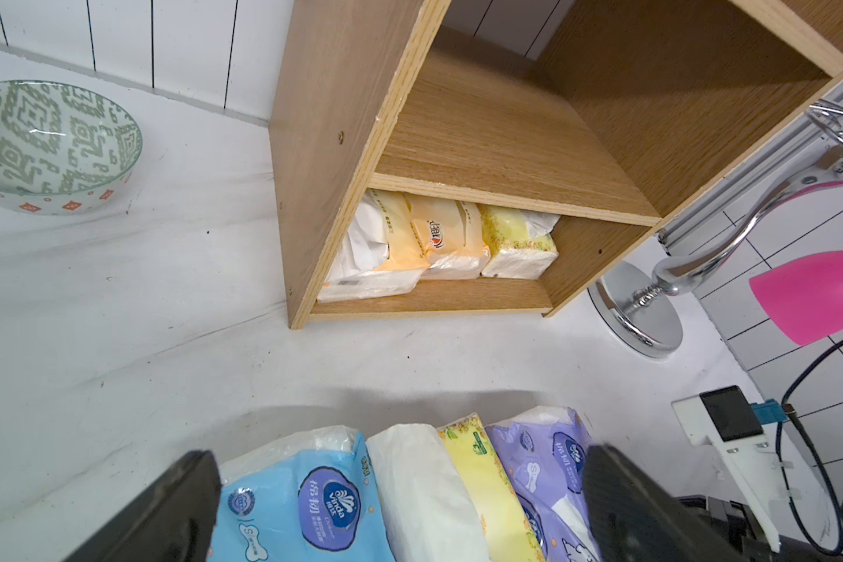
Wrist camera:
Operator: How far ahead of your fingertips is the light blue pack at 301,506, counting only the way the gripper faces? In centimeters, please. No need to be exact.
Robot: 7 centimeters
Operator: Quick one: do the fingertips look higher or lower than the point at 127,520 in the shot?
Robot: higher
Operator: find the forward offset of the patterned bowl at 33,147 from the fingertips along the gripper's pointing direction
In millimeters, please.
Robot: 250 millimeters
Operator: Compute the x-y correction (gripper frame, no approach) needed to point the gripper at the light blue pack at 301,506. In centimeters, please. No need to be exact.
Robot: left by 5 centimeters; down by 14 centimeters
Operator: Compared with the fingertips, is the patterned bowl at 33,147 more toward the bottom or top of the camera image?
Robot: top
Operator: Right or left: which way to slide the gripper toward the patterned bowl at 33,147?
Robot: left
